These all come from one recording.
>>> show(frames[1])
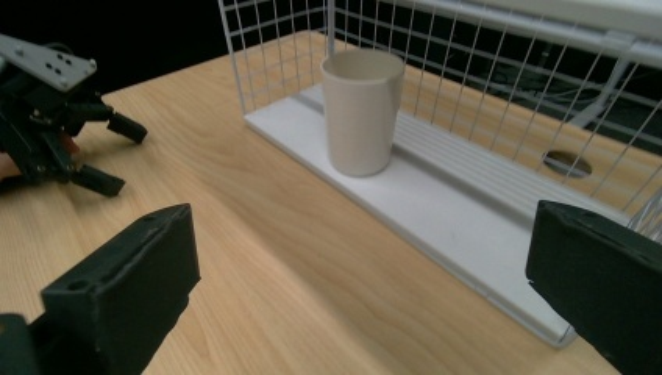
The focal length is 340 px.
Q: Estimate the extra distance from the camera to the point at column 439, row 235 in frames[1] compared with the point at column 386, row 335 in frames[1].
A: 4.4 cm
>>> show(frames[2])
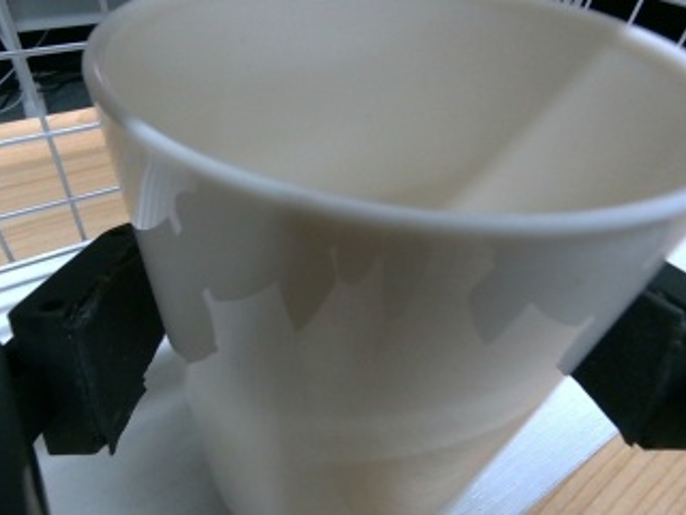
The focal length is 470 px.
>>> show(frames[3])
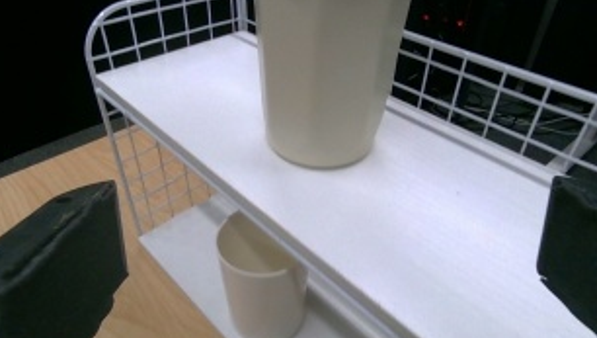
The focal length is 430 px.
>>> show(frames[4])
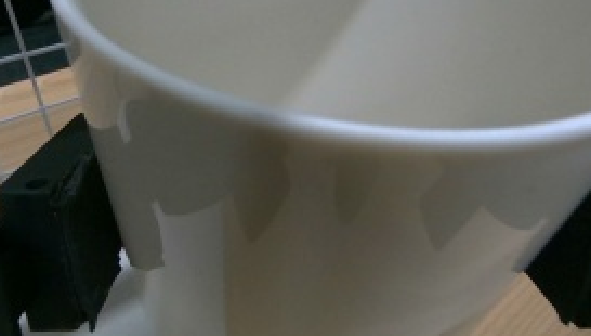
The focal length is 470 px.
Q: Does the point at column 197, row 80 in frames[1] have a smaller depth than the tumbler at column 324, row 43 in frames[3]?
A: nope
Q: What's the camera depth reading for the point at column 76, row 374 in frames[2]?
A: 6.6 cm
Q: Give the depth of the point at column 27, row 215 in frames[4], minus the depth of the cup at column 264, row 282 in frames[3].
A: -22.3 cm
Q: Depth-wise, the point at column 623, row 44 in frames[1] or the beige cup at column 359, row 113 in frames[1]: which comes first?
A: the point at column 623, row 44 in frames[1]
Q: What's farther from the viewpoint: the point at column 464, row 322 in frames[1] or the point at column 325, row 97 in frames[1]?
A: the point at column 325, row 97 in frames[1]
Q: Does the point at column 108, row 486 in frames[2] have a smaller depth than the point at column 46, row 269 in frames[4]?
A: nope
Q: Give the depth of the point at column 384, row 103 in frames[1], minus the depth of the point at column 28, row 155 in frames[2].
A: 4.6 cm
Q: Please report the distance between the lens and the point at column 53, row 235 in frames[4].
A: 6.9 cm
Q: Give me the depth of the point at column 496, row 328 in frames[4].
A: 19.6 cm
